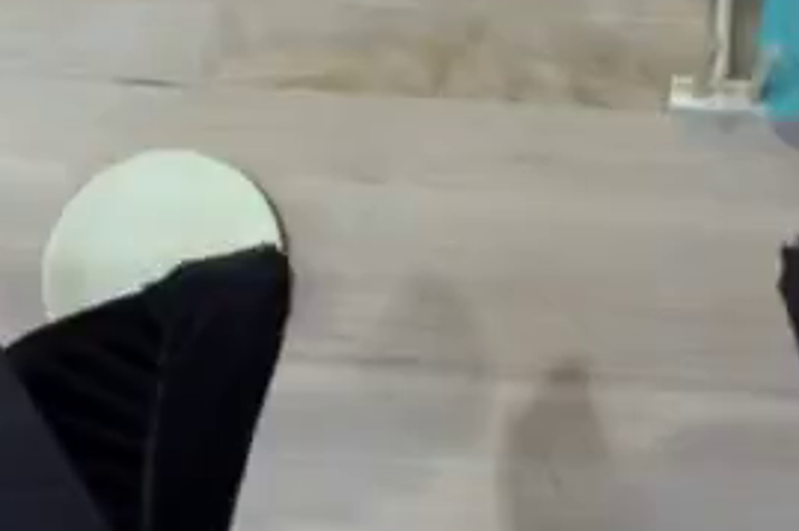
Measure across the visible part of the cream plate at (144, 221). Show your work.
True size ≈ 10.8 cm
Edges: (44, 252), (257, 187)
Size in the image = √((257 - 44)² + (252 - 187)²) = 223 px
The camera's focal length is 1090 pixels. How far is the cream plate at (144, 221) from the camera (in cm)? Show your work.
Distance from the camera = focal length × true size / size in the image = 1090 × 10.8 / 223 = 52.8 cm
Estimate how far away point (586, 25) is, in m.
0.548
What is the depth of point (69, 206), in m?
0.534
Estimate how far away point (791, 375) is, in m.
0.499
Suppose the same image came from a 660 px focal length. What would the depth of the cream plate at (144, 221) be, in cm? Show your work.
Distance from the camera = focal length × true size / size in the image = 660 × 10.8 / 223 = 32.0 cm
